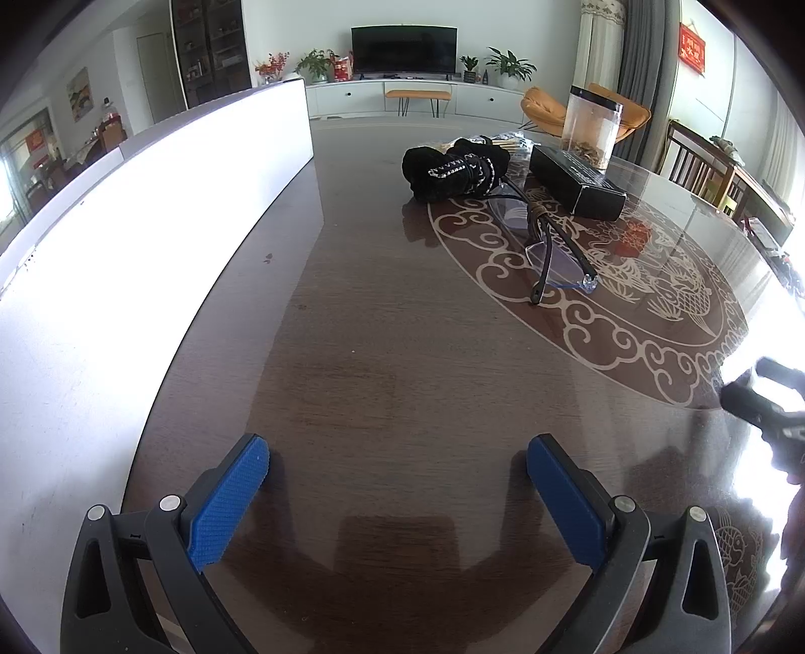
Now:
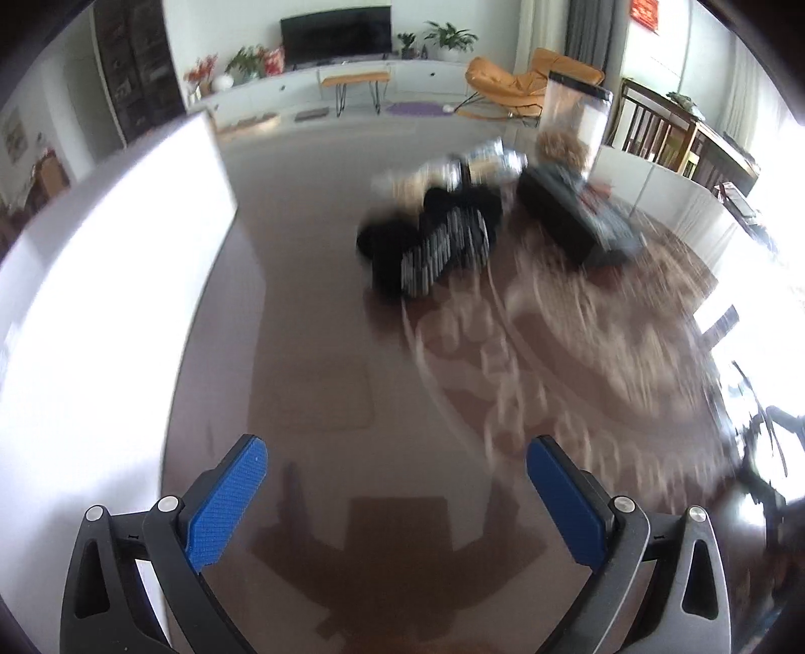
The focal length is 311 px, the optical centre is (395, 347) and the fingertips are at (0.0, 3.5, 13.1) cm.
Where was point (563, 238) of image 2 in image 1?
[559, 192]
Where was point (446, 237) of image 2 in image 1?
[462, 166]
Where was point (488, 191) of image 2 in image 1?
[502, 150]
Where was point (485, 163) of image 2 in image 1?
[506, 141]
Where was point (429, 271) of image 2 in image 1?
[449, 183]
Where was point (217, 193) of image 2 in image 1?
[298, 142]
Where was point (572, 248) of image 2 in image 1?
[564, 196]
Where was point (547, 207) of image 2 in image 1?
[548, 171]
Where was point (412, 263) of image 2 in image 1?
[436, 174]
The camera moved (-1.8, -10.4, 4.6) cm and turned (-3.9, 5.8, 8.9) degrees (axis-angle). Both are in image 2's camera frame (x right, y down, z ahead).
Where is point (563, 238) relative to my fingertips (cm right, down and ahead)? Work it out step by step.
Same point in image 1: (559, 192)
Lens distortion: too large to triangulate
Depth ≈ 19.9 cm
Right of the camera ≈ 12.7 cm
Down from the camera ≈ -8.2 cm
Offset = (right, down, depth) - fingertips = (12.7, -8.2, 19.9) - (0.0, 3.5, 13.1) = (12.7, -11.7, 6.8) cm
Between the fingers? no
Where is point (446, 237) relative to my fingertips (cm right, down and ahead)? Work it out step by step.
Same point in image 1: (462, 166)
Lens distortion: too large to triangulate
Depth ≈ 15.5 cm
Right of the camera ≈ 2.7 cm
Down from the camera ≈ -5.8 cm
Offset = (right, down, depth) - fingertips = (2.7, -5.8, 15.5) - (0.0, 3.5, 13.1) = (2.7, -9.3, 2.4) cm
Between the fingers? no
